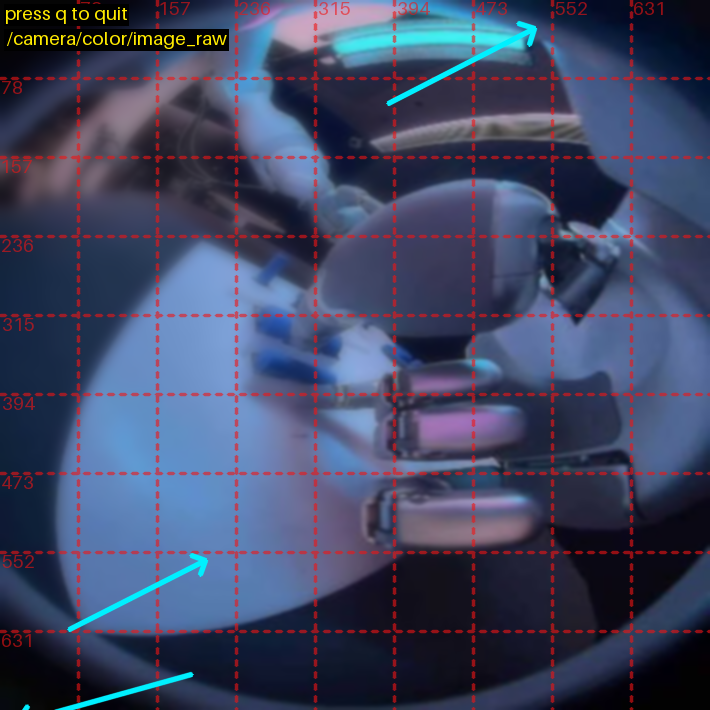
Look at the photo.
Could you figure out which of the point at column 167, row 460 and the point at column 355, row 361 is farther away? the point at column 355, row 361
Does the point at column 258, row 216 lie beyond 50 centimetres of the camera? yes
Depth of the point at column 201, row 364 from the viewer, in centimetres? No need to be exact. 11 centimetres
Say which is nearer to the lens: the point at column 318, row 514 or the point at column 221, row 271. the point at column 318, row 514
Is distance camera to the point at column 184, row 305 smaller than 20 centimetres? yes
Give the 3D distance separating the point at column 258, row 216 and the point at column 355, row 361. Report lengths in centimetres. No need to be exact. 160 centimetres
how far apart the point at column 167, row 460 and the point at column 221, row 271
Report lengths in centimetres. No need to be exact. 22 centimetres
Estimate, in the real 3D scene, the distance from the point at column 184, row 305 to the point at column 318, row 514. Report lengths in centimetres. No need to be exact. 16 centimetres
